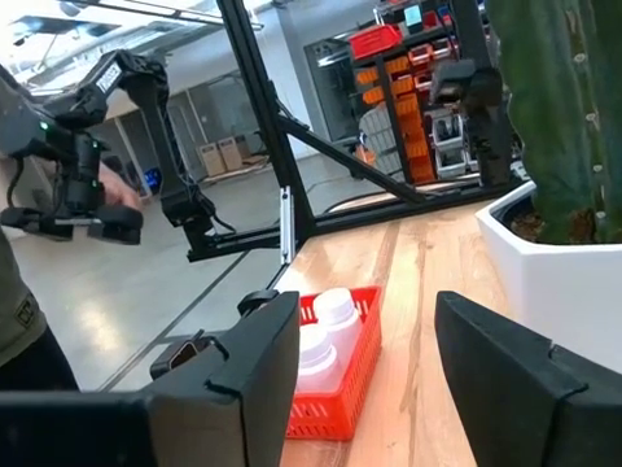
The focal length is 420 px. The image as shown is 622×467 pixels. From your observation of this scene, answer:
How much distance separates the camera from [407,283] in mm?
524

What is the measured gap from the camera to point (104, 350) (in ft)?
8.480

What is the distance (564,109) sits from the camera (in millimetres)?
213

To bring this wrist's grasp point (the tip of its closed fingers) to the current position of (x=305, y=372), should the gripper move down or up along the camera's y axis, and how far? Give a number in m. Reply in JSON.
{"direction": "down", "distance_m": 0.090}

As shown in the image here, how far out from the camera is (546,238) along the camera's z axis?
252mm

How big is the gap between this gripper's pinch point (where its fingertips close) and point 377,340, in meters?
0.307

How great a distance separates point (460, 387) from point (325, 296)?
304 mm

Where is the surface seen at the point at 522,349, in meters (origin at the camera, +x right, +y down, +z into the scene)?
(0.036, 0.020, 0.071)

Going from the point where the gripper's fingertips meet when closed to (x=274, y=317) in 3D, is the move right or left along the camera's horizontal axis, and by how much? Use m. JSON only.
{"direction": "left", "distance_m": 0.022}

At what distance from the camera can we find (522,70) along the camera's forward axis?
22.1 centimetres

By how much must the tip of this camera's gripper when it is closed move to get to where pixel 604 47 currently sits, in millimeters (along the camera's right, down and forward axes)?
(123, -106, 81)

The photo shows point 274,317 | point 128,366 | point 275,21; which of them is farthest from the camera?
point 275,21

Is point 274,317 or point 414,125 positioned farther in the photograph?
point 414,125

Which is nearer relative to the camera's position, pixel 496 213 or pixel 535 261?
pixel 535 261

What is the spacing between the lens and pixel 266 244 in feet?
2.824

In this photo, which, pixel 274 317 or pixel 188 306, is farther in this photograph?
pixel 188 306

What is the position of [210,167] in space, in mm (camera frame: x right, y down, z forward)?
(-1178, -769, 4982)

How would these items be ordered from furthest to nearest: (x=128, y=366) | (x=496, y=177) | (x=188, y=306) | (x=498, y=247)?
(x=188, y=306) > (x=128, y=366) > (x=496, y=177) > (x=498, y=247)

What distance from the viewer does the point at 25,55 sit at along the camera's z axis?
4343 mm

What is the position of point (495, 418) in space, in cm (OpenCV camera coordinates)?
(3.3, 3.3, 7.4)

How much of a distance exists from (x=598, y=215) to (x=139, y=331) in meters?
2.835

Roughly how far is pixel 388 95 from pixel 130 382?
2.106 meters

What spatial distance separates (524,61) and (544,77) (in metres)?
0.014

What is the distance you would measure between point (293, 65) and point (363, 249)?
431.8cm

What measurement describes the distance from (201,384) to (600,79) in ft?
0.741

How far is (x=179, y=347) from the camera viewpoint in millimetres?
440

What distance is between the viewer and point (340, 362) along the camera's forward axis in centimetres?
34.1
